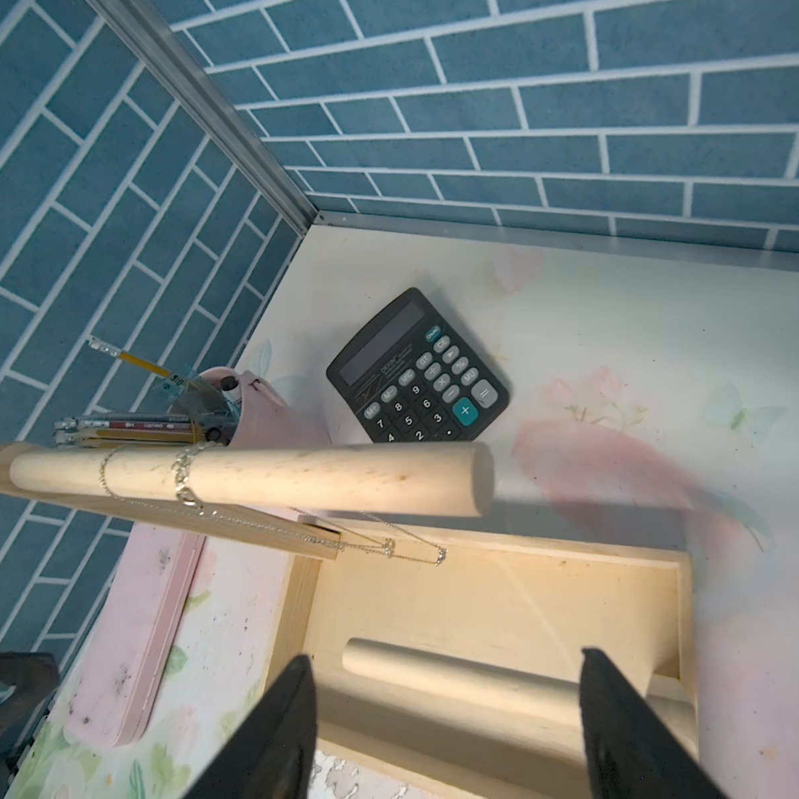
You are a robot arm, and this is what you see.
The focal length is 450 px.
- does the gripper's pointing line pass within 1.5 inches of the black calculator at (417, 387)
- No.
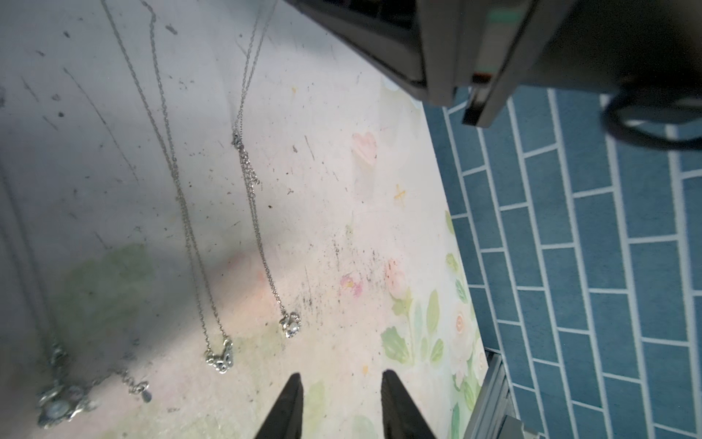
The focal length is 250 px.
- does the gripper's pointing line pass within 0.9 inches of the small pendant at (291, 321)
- No.
